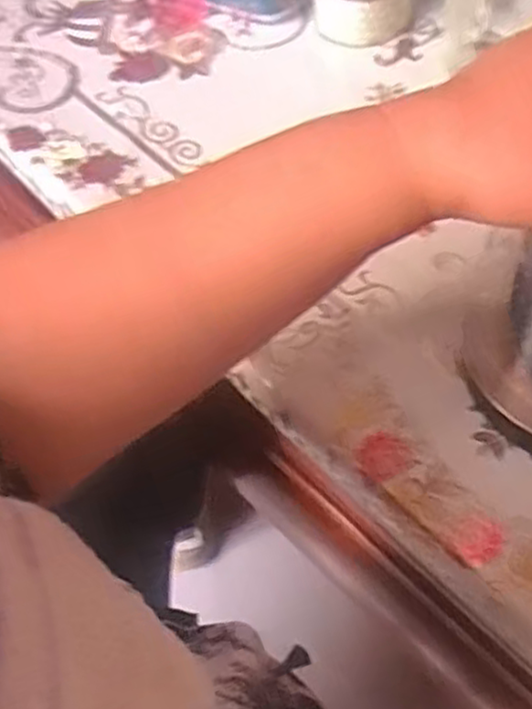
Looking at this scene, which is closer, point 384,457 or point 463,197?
point 463,197

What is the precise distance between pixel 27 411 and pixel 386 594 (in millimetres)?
420

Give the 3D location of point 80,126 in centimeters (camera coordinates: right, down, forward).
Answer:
(-14.1, -17.4, 60.6)

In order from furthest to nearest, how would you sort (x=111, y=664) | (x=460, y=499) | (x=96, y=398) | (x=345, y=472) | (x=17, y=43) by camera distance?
1. (x=17, y=43)
2. (x=345, y=472)
3. (x=460, y=499)
4. (x=96, y=398)
5. (x=111, y=664)

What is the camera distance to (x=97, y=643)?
0.222m

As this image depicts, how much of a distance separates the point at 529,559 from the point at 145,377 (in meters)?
0.223

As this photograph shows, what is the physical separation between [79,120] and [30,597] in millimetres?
480

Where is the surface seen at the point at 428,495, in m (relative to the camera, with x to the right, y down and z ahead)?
(0.092, 0.080, 0.393)

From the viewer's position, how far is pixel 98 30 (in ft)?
2.258

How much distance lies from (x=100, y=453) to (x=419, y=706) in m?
0.613

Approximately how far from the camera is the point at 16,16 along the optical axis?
28.05 inches

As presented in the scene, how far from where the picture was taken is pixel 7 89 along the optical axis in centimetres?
64.8

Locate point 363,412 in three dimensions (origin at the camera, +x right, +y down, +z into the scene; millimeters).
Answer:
(60, 36, 431)

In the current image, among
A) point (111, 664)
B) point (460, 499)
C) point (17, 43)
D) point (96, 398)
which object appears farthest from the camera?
point (17, 43)

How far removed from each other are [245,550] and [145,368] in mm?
681

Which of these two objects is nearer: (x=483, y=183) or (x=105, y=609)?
(x=105, y=609)

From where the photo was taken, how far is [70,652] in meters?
0.209

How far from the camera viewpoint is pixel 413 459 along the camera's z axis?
40.6 centimetres

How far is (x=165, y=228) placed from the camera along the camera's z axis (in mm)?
287

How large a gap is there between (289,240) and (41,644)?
167 mm

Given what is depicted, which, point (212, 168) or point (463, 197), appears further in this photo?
point (212, 168)

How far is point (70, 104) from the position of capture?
629 millimetres

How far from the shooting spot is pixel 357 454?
0.418 metres
